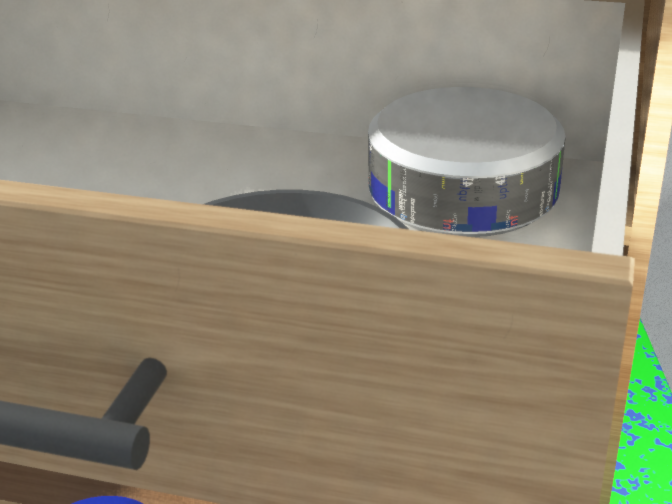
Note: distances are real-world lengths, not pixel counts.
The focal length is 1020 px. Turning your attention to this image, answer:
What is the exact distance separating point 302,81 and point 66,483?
220mm

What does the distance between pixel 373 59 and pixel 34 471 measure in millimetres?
249

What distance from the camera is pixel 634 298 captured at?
456mm

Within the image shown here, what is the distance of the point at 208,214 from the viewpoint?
25.9 cm

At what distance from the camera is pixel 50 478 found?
46.9cm

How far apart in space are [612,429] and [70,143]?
0.303 meters

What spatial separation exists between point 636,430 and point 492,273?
1.535ft

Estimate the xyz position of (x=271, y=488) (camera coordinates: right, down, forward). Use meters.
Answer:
(-0.019, 0.068, 0.296)

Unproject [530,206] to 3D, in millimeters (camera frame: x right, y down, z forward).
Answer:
(81, -19, 425)

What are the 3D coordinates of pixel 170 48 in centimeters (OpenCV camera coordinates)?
(-8.3, -10.2, 51.6)

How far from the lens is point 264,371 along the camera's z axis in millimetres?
273

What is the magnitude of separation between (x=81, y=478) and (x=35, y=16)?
235 millimetres

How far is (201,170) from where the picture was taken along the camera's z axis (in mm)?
486

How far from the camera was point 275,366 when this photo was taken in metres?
0.271

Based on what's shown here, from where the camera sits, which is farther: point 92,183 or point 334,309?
point 92,183

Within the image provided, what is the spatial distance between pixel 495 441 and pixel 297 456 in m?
0.057

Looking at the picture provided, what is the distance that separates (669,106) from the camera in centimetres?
40.6

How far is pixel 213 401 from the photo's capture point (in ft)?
0.931

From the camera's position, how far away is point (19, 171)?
19.29 inches
